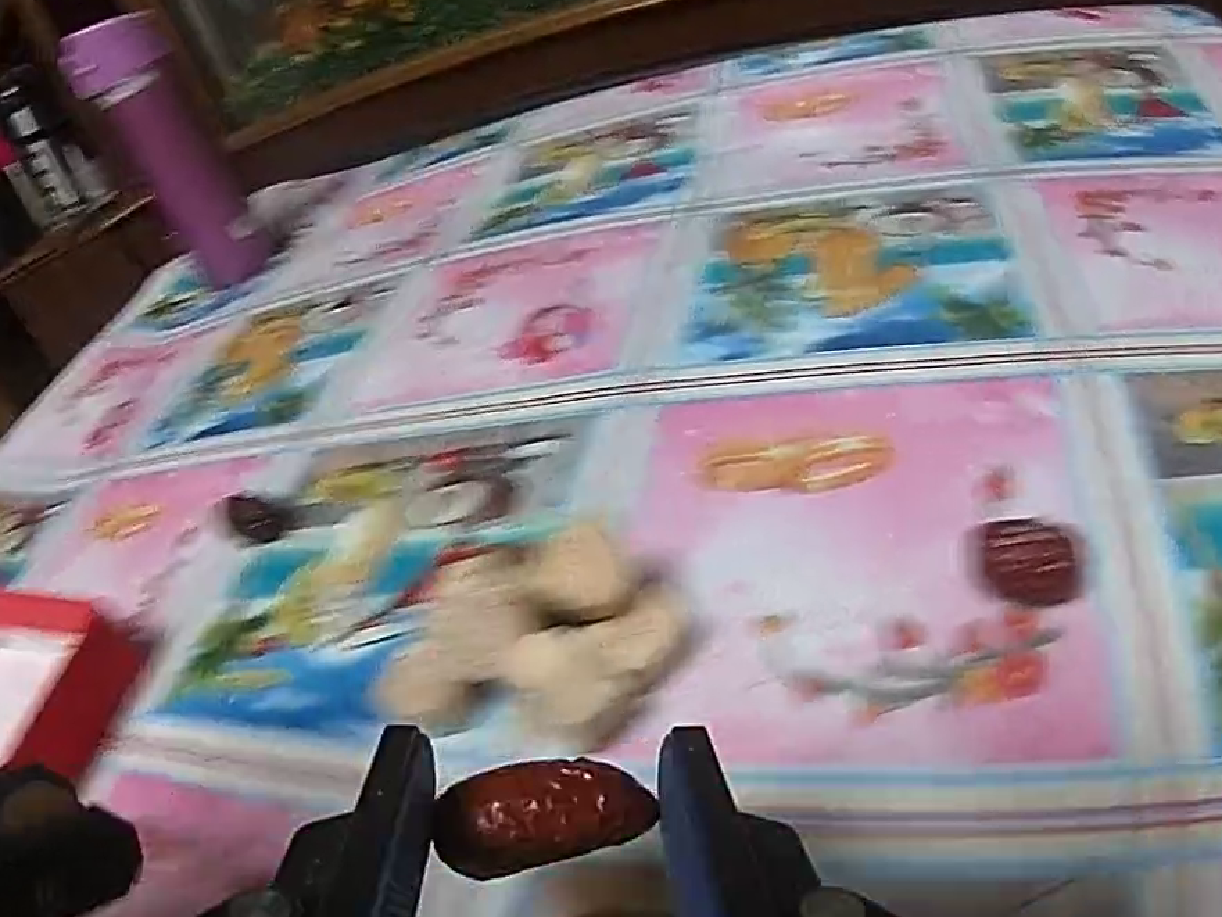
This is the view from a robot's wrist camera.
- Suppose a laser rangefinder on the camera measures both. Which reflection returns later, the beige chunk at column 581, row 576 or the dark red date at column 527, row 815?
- The beige chunk
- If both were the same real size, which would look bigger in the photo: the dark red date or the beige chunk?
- The dark red date
